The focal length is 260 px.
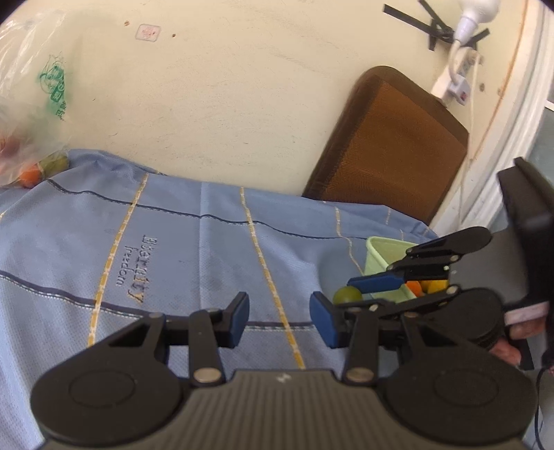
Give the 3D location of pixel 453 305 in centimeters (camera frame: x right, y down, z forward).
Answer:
(11.2, 4.5, 13.9)

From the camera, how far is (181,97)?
306 millimetres

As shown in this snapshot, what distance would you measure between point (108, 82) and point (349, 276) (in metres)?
0.43

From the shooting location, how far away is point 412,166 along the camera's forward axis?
46.5 cm

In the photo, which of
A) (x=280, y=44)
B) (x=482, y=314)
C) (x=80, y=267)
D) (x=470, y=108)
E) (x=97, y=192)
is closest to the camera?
(x=482, y=314)

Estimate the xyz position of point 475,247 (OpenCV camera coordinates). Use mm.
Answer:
(155, 8, 166)

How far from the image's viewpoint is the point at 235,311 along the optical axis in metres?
0.11

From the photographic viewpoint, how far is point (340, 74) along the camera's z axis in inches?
13.40

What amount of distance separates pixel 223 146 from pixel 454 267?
346 millimetres

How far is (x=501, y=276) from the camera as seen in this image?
12.5 cm

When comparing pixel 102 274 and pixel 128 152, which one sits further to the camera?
pixel 128 152

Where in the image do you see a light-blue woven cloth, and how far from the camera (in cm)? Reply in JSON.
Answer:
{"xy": [208, 242], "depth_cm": 27.2}

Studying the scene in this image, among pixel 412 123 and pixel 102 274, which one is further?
pixel 412 123

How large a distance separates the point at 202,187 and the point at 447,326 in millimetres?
362

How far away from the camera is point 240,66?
0.989 ft

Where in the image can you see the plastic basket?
(384, 256)

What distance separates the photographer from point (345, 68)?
13.17 inches

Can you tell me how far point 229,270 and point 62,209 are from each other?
0.676 ft

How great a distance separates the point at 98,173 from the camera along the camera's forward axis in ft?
0.95
